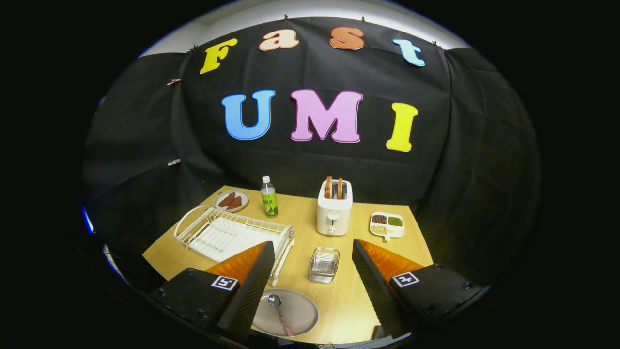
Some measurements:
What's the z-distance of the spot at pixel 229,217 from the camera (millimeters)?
616

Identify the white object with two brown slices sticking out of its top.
It is a toaster with slices of bread in it.

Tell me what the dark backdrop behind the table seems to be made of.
The dark backdrop seems to be made of black fabric.

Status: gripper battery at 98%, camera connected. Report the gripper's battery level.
The gripper's battery level is 98%.

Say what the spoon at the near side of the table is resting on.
The spoon is resting on a round plate.

